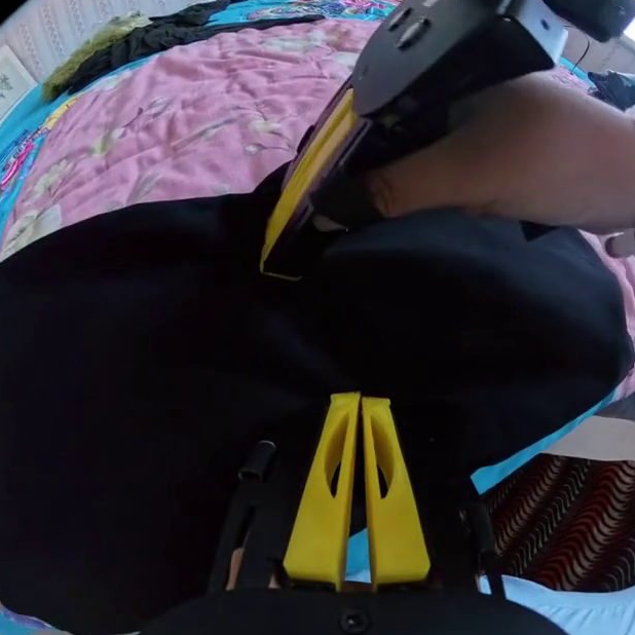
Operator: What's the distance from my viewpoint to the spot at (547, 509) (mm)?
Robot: 343 millimeters
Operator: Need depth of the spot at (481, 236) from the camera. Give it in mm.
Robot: 191 millimeters
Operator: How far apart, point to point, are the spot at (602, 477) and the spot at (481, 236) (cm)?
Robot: 49.3 centimeters
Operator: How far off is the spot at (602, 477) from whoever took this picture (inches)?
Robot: 11.0 inches
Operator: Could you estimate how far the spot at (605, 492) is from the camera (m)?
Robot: 0.251 meters
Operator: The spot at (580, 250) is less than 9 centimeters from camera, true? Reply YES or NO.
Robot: NO
